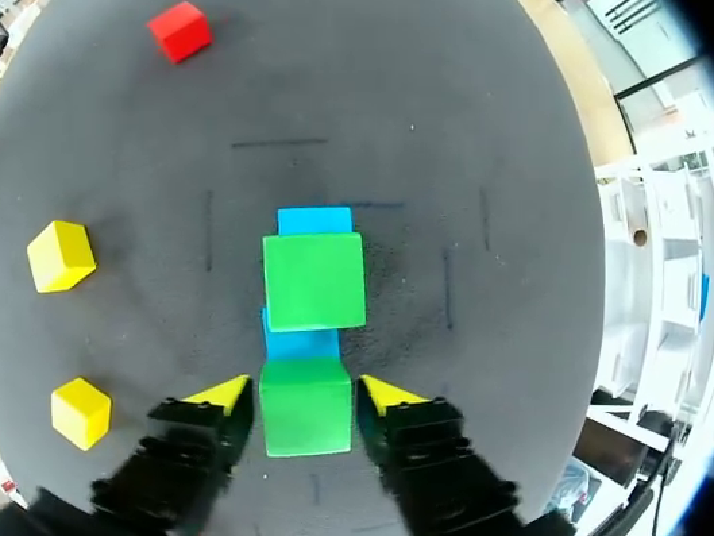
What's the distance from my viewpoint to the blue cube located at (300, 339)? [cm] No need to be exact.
11 cm or so.
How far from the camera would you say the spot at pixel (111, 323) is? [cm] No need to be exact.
Somewhere near 11 cm.
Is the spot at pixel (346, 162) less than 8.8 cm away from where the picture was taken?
No.
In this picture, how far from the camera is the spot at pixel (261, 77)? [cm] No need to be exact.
Somewhere near 14 cm.
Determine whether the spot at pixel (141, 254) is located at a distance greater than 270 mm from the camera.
No.
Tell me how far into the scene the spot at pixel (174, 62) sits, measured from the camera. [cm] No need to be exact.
About 12 cm.
